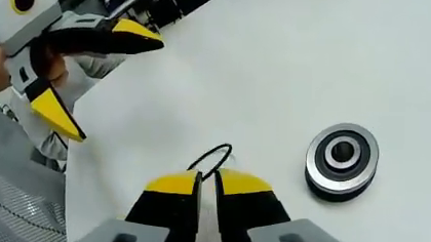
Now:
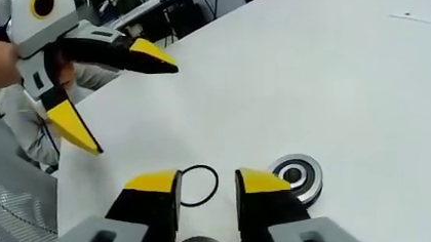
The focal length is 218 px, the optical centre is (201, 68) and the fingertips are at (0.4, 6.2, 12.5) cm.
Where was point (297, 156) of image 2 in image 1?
[346, 126]
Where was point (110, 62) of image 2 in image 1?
[96, 48]
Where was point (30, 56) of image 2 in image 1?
[16, 54]
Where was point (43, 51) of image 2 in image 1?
[29, 47]
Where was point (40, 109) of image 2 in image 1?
[26, 102]
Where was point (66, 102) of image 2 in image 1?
[48, 91]
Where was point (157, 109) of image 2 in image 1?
[164, 91]
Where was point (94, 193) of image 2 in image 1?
[96, 186]
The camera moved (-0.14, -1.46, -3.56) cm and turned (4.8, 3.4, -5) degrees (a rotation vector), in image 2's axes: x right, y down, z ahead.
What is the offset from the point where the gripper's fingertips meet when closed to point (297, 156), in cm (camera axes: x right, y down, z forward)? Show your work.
Match in image 1: (346, 126)
Lens distortion: too large to triangulate
Estimated depth ~ 13.6 cm
Right of the camera ~ 6.8 cm
Down from the camera ~ 6.3 cm
From the fingertips = (right, down, depth) - fingertips = (6.8, 6.3, 13.6) - (0.4, 6.2, 12.5) = (6.4, 0.1, 1.1) cm
Is that point where the fingertips would close? no
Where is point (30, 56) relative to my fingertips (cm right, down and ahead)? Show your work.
Match in image 1: (16, 54)
Lens distortion: too large to triangulate
Estimated depth ~ 16.5 cm
Right of the camera ~ -16.9 cm
Down from the camera ~ -1.2 cm
From the fingertips = (right, down, depth) - fingertips = (-16.9, -1.2, 16.5) - (0.4, 6.2, 12.5) = (-17.3, -7.4, 4.0) cm
Is that point where the fingertips would close? no
